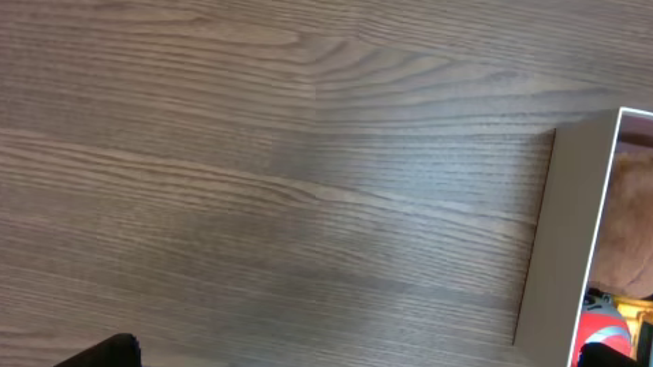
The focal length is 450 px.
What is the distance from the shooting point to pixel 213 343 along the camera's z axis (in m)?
0.377

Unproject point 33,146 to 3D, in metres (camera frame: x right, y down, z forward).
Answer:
(-0.245, -0.031, 0.392)

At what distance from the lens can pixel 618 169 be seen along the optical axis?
11.97 inches

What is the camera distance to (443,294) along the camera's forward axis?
368 mm

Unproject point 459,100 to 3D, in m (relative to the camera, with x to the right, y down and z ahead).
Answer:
(0.114, -0.071, 0.373)

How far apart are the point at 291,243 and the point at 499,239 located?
6.96 inches

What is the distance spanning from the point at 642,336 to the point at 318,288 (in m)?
0.250

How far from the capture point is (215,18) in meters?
0.388

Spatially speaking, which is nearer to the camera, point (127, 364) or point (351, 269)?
point (127, 364)

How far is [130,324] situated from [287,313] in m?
0.133

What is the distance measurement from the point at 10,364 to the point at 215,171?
0.238 m

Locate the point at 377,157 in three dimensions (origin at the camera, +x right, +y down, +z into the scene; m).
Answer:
(0.044, -0.022, 0.375)

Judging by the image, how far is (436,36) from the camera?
1.235 feet

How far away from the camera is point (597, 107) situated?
36.6 centimetres

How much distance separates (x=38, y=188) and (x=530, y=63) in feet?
1.413

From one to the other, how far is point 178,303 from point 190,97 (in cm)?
17.4

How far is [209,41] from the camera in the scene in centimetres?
38.7

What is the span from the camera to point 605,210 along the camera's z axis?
11.63 inches

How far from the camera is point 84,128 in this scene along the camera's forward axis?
0.390 meters

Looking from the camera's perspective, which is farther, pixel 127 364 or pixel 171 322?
pixel 171 322
